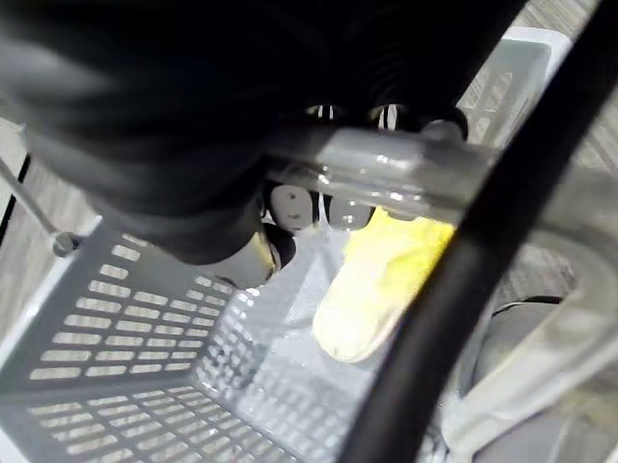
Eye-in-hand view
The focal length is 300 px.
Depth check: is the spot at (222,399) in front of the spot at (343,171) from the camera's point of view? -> no
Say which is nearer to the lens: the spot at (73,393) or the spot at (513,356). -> the spot at (513,356)
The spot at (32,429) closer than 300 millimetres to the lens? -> yes
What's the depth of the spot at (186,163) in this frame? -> 61 millimetres
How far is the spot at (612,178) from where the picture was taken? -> 49 millimetres
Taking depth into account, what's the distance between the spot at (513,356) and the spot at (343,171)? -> 104 millimetres
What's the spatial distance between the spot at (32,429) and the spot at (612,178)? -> 310 millimetres
